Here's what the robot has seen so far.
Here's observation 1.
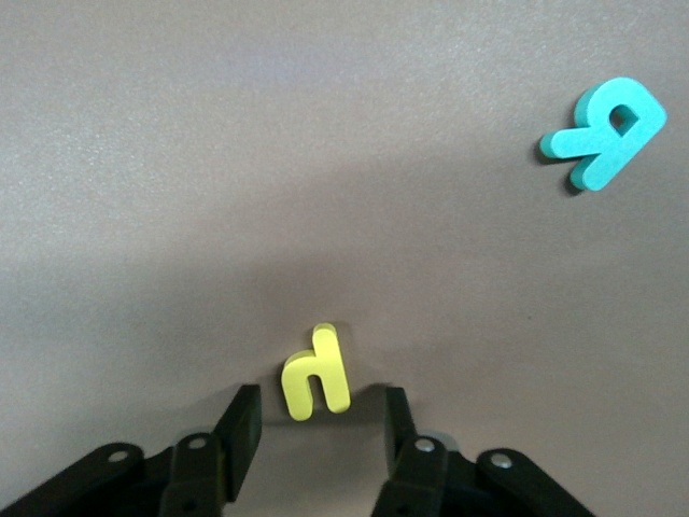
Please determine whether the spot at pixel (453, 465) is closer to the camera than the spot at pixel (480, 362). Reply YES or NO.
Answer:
YES.
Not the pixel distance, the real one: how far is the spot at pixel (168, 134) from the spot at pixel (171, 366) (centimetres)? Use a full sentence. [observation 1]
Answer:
From the spot at pixel (168, 134) to the spot at pixel (171, 366) it is 8.4 centimetres.
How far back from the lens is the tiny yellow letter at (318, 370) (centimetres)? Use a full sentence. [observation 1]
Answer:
Along the camera's viewing axis, the tiny yellow letter at (318, 370) is 15.1 centimetres out.
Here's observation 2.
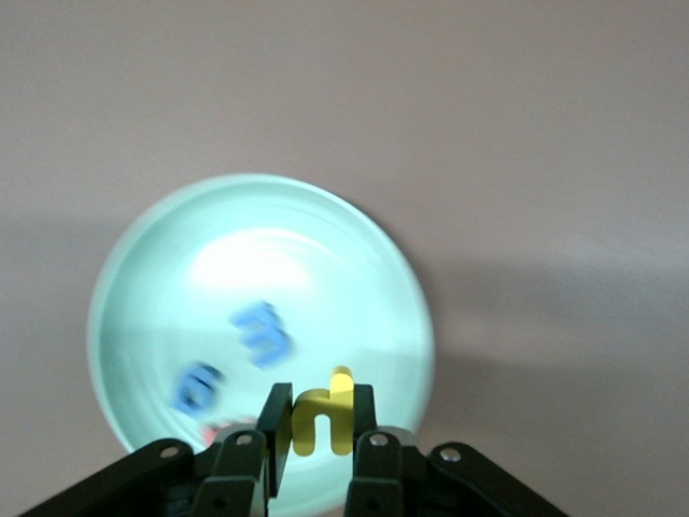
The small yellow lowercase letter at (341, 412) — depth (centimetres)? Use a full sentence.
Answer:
The small yellow lowercase letter at (341, 412) lies at roughly 14.8 centimetres from the camera.
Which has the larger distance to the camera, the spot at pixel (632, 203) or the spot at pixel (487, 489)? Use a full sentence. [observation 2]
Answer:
Of the spot at pixel (632, 203) and the spot at pixel (487, 489), the more distant from the viewpoint is the spot at pixel (632, 203).
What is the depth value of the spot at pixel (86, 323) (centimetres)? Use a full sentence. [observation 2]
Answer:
The depth at the spot at pixel (86, 323) is 27.6 centimetres.
